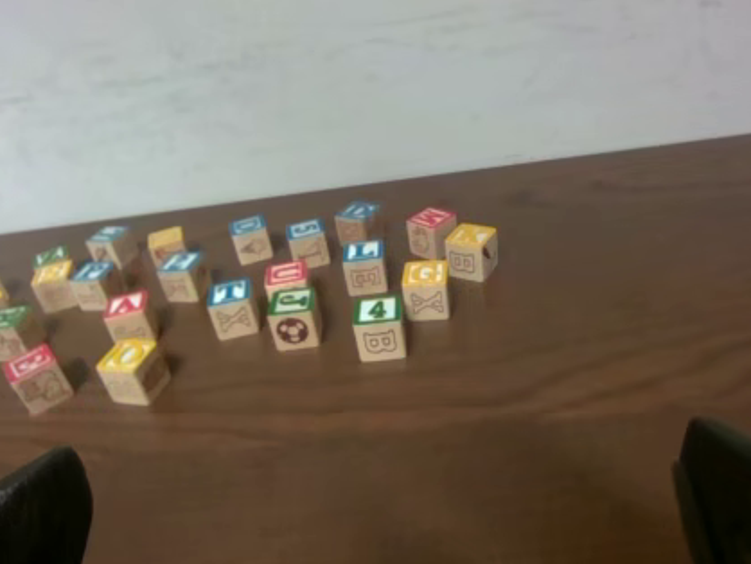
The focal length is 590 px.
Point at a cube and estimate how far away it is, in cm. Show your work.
Pixel: (128, 313)
Endpoints: (104, 324), (153, 312)
Span in pixels = √((153 − 104)² + (324 − 312)²) = 50 px
Physical span ≈ 3.5 cm
Depth = focal length × physical span / span in pixels = 590 × 3.5 / 50 = 41.3 cm
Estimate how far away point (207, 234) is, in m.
0.58
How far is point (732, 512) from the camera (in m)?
0.08
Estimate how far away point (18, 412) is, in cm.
38.9
